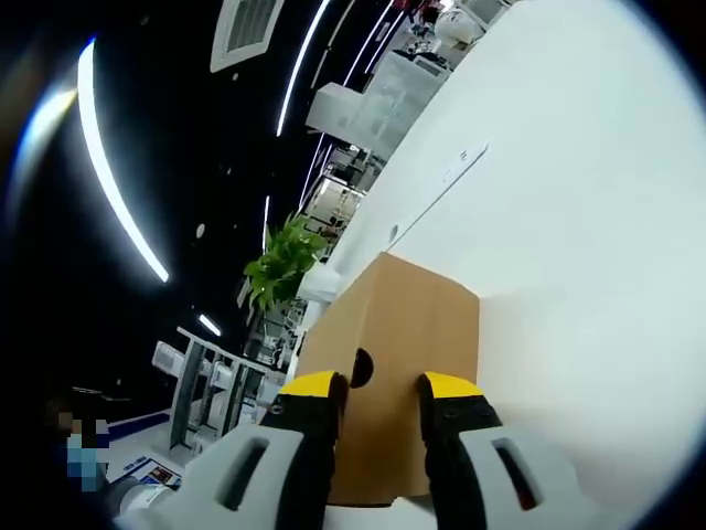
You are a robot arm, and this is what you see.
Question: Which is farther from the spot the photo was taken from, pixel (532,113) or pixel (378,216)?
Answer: pixel (378,216)

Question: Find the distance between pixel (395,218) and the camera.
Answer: 538 mm

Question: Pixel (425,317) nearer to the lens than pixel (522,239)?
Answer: yes

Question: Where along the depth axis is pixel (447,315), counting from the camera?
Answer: 148 mm

